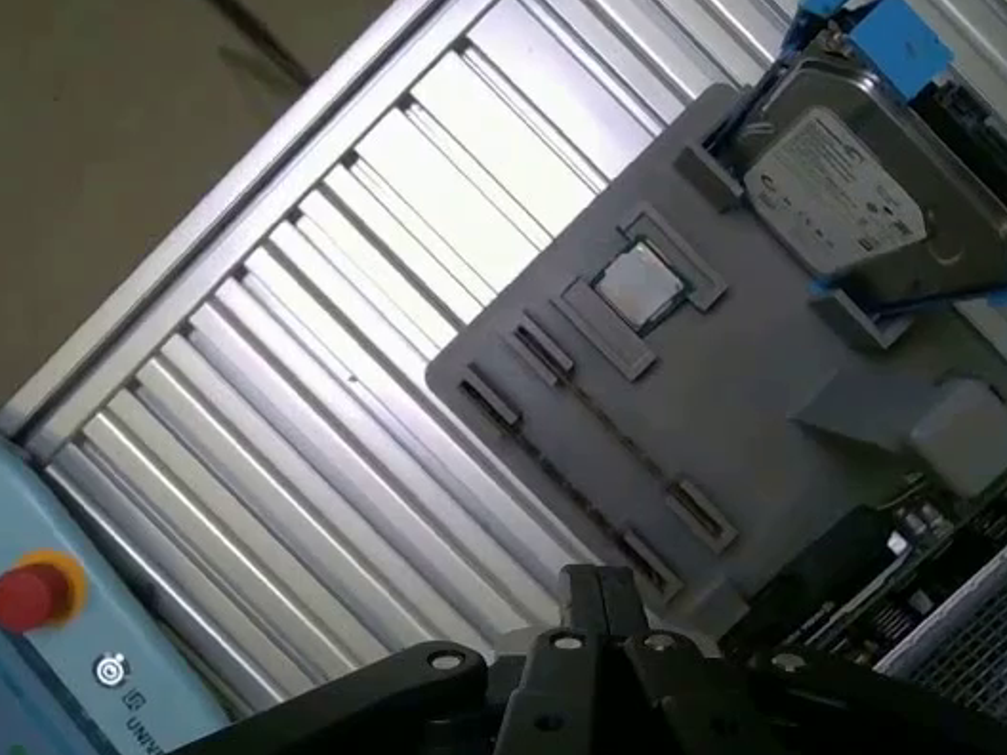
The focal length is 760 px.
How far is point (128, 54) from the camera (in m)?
1.085
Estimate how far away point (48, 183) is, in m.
1.101
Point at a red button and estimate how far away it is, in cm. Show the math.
Location: (31, 595)
Edge pixels: (19, 566), (39, 626)
Span in the image = √((39 − 19)² + (626 − 566)²) = 63 px
True span ≈ 2.8 cm
Distance = focal length × true span / span in the image = 760 × 2.8 / 63 = 33.8 cm
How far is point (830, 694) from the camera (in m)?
0.110
